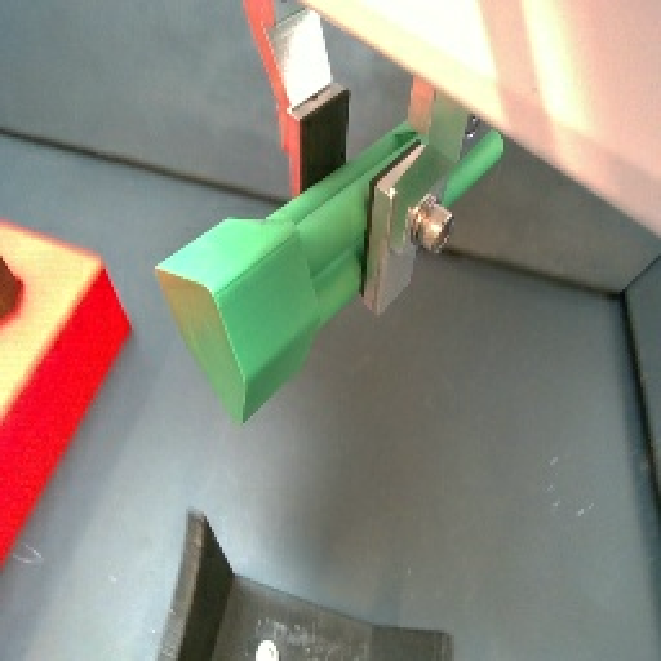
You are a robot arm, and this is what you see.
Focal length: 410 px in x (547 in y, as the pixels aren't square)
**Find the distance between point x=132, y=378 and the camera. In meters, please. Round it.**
Its depth is about 0.26 m.

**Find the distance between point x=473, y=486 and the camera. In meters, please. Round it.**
Its depth is about 0.23 m.

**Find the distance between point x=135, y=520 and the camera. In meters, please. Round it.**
Its depth is about 0.22 m.

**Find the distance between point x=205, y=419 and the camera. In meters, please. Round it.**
Its depth is about 0.25 m.

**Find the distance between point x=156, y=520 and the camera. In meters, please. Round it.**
Its depth is about 0.22 m.

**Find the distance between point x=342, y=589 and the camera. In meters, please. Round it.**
Its depth is about 0.20 m.

